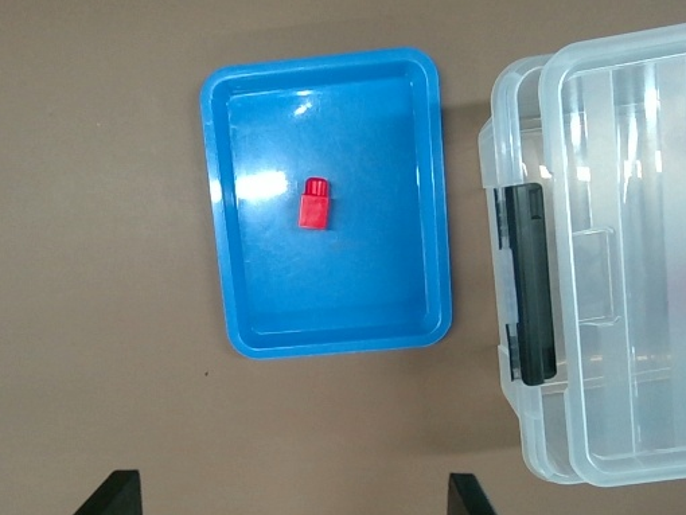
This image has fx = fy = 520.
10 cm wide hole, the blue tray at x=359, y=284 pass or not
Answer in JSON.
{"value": false}

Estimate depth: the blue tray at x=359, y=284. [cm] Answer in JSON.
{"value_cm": 62.9}

